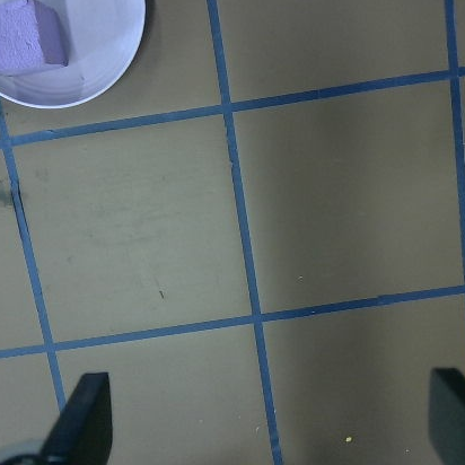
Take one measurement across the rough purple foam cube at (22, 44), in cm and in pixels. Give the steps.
Real size ≈ 6.4 cm
Edge pixels: (13, 1), (28, 72)
Size in pixels = √((28 - 13)² + (72 - 1)²) = 73 px
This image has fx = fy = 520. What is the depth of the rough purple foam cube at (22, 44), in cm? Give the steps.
Distance = focal length · real size / size in pixels = 520 · 6.4 / 73 = 45.6 cm
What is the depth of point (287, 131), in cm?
55.9
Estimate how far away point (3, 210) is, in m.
0.574
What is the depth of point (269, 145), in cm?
56.1
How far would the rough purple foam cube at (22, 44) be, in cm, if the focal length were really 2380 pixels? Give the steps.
Distance = focal length · real size / size in pixels = 2380 · 6.4 / 73 = 208.7 cm
